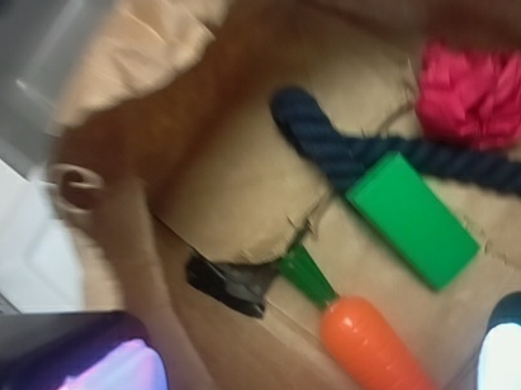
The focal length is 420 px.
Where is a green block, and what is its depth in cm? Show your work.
Location: (411, 219)
Endpoints: (368, 172), (461, 270)
Apparent span = √((461 - 368)² + (270 - 172)²) = 135 px
Physical span ≈ 6.2 cm
Depth = focal length · physical span / apparent span = 420 · 6.2 / 135 = 19.3 cm
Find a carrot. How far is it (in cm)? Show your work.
Location: (391, 367)
Endpoints: (357, 382), (403, 342)
Apparent span = √((403 - 357)² + (382 - 342)²) = 61 px
Physical span ≈ 2.7 cm
Depth = focal length · physical span / apparent span = 420 · 2.7 / 61 = 18.6 cm
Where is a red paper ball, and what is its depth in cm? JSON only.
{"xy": [481, 93], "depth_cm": 17.4}
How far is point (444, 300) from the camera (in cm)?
20.0
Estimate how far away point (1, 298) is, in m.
0.25
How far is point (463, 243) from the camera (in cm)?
18.6
